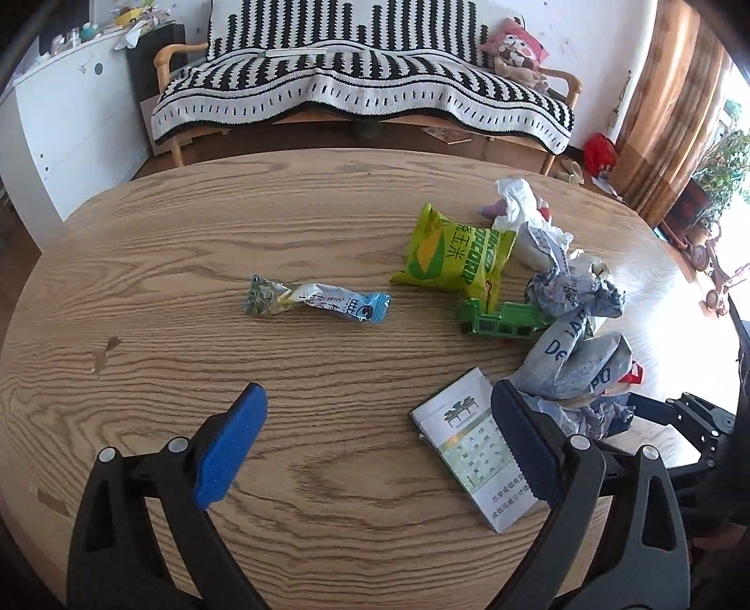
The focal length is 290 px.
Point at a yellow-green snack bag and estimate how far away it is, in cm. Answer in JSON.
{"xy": [449, 255], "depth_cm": 19.8}
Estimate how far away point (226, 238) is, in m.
0.24
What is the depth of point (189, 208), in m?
0.26
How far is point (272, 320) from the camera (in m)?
0.20
